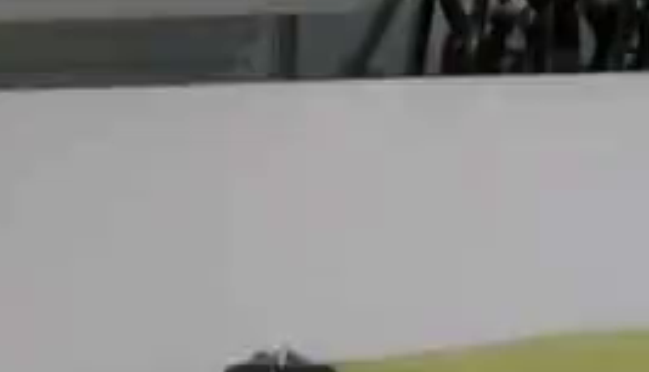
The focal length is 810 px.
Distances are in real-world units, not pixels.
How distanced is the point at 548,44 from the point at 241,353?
953 millimetres

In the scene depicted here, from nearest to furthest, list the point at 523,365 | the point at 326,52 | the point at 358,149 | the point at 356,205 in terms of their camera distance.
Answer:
the point at 523,365
the point at 356,205
the point at 358,149
the point at 326,52

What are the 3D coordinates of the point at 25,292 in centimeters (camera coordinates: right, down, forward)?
(-10.4, 3.7, 27.0)

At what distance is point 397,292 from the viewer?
29.6 centimetres

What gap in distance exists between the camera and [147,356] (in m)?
0.25

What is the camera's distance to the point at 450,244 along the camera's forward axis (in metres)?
0.33

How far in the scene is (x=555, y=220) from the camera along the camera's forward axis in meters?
0.36

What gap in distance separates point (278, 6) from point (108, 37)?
0.42 m

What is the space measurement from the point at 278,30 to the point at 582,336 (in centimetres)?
105.0

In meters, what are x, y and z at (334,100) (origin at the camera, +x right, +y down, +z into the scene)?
(0.004, -0.048, 0.453)

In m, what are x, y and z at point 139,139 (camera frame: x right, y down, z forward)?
(-0.091, -0.023, 0.385)

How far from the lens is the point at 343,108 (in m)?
0.44

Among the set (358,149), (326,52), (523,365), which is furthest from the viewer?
(326,52)

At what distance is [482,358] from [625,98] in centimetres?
28.6

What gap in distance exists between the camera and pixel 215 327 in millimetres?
267

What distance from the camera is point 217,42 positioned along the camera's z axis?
1.27 metres

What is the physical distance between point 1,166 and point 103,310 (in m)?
0.12

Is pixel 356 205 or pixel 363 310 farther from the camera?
pixel 356 205

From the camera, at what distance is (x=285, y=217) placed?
335mm

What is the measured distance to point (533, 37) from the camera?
43.54 inches

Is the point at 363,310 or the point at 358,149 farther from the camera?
the point at 358,149

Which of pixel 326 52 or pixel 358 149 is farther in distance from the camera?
pixel 326 52

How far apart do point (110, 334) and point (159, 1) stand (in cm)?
65.8
